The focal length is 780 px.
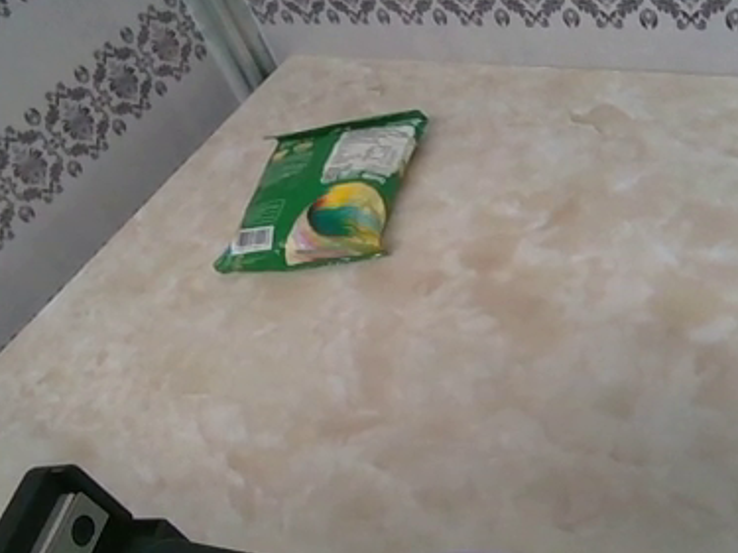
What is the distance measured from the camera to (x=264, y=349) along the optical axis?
521 mm

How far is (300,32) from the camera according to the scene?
2.569 ft

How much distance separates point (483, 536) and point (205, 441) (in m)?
0.197

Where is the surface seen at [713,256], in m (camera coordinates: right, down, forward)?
(0.197, -0.011, 0.436)

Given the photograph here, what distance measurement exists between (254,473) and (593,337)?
8.28 inches

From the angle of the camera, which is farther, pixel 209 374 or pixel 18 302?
pixel 18 302

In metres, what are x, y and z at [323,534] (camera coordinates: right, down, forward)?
(-0.024, 0.137, 0.402)

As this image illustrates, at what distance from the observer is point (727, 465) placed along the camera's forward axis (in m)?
0.346

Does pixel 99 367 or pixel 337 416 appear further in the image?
pixel 99 367

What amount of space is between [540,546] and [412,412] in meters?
0.114

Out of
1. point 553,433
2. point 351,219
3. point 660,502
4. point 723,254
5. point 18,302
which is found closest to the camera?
point 660,502

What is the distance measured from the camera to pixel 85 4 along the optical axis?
0.708 metres

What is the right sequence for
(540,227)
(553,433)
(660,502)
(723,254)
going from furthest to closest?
1. (540,227)
2. (723,254)
3. (553,433)
4. (660,502)

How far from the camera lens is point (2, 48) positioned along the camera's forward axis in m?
0.661

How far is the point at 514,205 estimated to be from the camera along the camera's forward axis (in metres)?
0.531

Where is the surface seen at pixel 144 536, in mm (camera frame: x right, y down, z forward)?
(-46, 54, 158)

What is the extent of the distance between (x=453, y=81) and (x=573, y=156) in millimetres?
164

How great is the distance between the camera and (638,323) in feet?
1.389

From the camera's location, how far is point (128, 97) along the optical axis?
75.2cm

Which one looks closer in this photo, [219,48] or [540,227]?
[540,227]

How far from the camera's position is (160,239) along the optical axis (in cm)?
66.5

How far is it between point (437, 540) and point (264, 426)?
0.473 ft

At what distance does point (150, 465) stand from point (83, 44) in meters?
0.407
